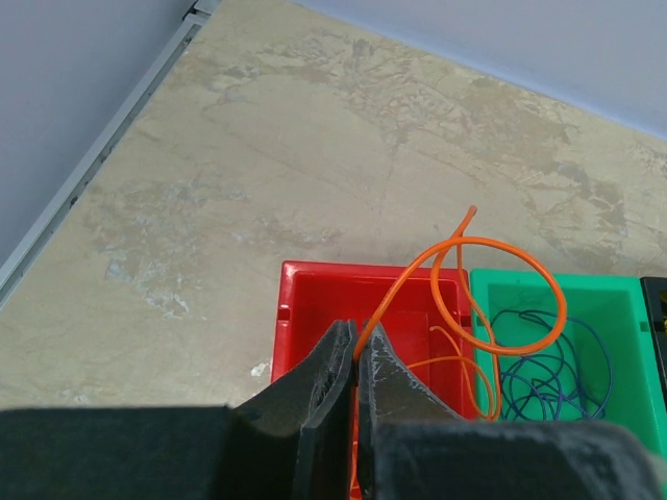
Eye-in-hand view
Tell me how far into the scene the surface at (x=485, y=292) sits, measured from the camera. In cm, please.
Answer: 27.7 cm
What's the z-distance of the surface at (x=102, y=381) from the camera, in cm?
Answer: 33.4 cm
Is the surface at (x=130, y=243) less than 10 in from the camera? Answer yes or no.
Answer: No
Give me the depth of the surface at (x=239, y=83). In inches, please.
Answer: 17.0 in
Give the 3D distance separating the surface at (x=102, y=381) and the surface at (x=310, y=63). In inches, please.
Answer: 12.9 in
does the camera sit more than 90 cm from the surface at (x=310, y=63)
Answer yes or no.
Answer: No
